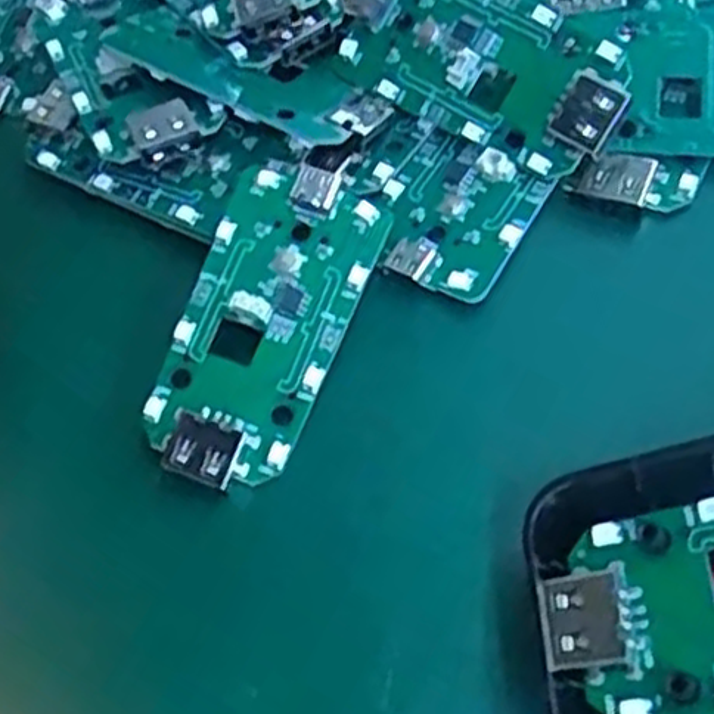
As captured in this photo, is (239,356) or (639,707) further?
(239,356)

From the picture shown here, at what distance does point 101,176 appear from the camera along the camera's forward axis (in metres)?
0.212

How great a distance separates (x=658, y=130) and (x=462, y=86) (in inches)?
1.60

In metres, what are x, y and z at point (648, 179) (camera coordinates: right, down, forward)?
(0.057, -0.035, 0.193)

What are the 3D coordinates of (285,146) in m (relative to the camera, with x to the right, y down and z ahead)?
(-0.015, -0.045, 0.211)

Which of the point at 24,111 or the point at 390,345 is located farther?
the point at 24,111

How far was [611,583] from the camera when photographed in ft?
0.478

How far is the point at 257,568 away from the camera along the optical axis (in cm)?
17.8

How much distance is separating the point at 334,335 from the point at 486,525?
46 mm

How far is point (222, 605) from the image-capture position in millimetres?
176

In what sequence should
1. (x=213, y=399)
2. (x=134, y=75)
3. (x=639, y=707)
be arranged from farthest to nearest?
(x=134, y=75)
(x=213, y=399)
(x=639, y=707)

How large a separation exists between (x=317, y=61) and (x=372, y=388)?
0.255ft

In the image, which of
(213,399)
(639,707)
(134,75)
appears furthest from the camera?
(134,75)

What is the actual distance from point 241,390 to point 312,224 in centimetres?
3.6

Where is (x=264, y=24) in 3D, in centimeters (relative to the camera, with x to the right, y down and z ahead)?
(-2.0, -7.2, 21.1)

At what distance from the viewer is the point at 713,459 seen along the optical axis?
0.143 m

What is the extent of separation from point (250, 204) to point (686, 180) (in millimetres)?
86

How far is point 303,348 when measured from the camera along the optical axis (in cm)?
19.0

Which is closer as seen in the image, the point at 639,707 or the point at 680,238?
the point at 639,707

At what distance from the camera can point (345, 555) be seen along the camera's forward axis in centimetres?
17.7

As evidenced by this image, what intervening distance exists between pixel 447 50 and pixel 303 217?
0.047 metres

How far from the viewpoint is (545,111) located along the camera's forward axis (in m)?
0.196

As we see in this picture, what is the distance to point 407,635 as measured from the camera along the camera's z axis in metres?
0.169
